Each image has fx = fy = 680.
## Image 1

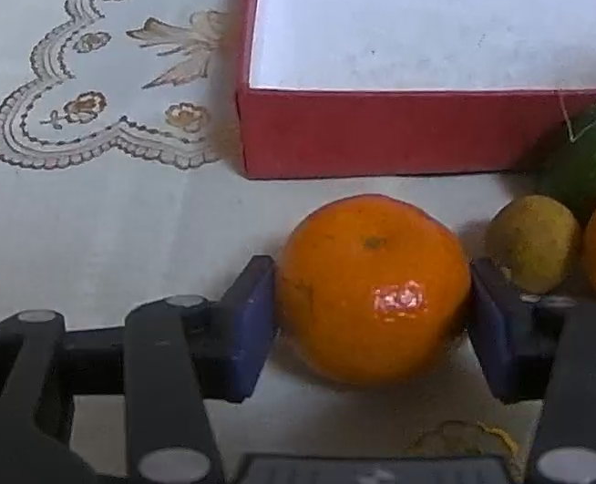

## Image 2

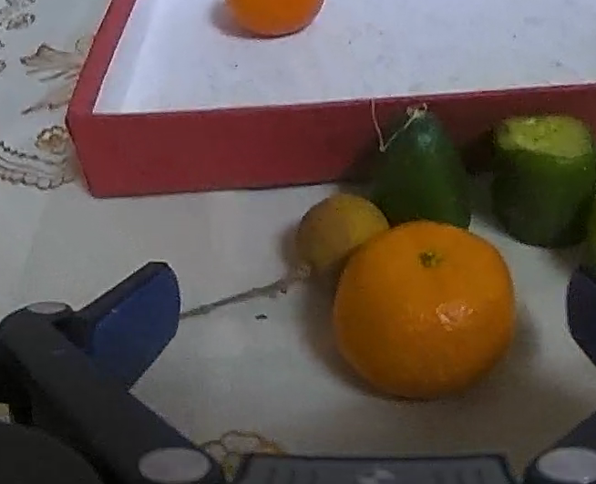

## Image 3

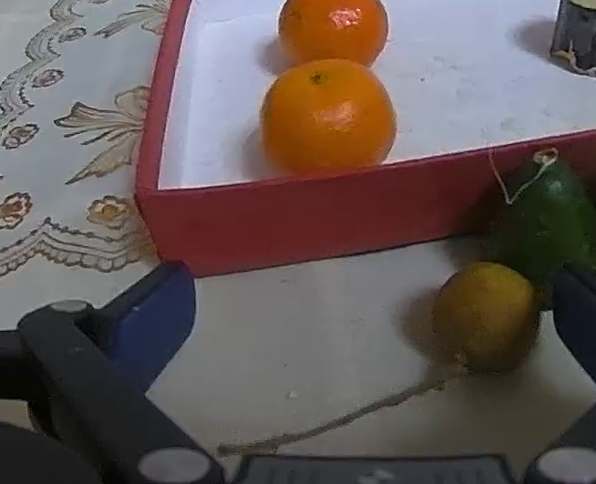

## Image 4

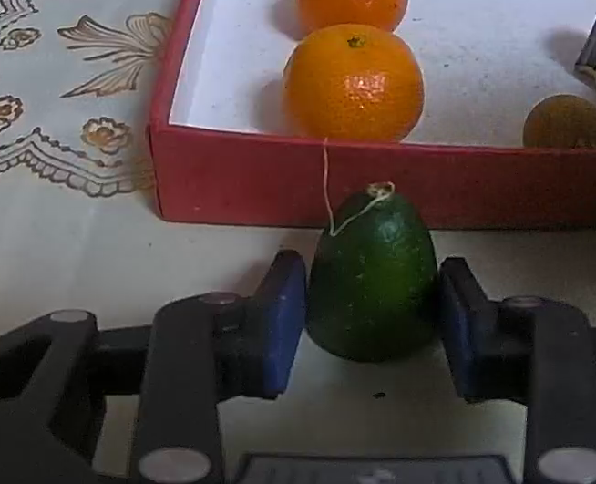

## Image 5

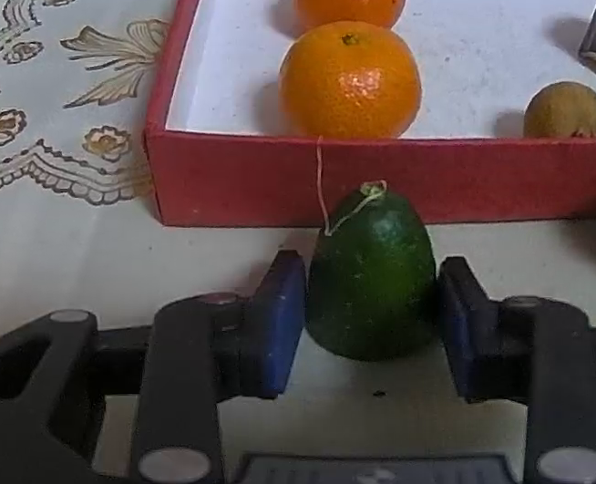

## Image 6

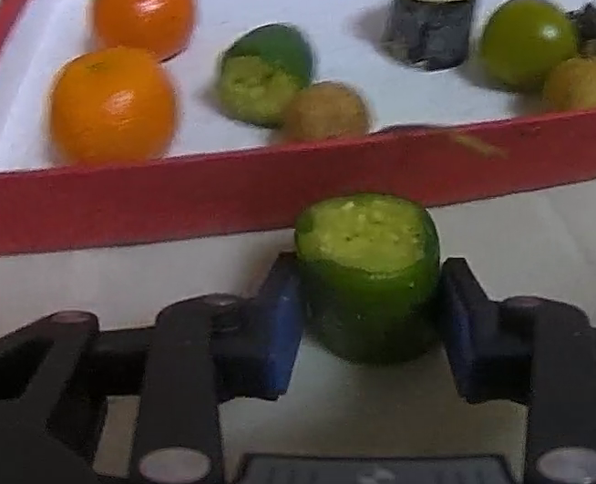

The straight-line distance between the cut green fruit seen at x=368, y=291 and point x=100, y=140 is 10.2 cm.
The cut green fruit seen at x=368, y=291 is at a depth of 13.8 cm.
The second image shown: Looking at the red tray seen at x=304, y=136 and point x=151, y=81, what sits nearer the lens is the red tray seen at x=304, y=136.
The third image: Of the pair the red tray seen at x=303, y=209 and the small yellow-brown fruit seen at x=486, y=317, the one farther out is the red tray.
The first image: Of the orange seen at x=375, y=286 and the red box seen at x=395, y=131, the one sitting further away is the red box.
